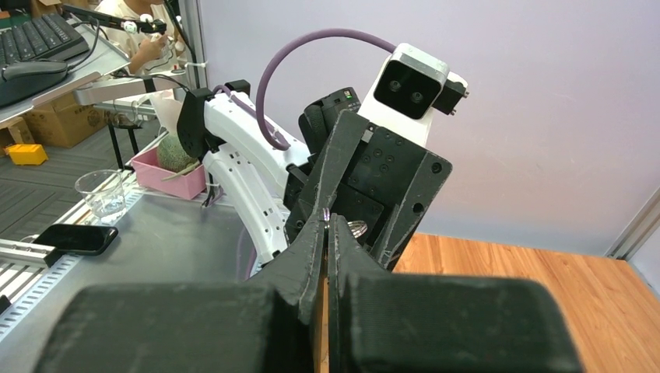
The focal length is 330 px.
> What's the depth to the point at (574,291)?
About 689mm.
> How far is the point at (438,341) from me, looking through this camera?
About 30mm.
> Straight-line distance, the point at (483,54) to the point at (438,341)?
About 705mm.
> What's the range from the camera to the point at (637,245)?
About 776mm.
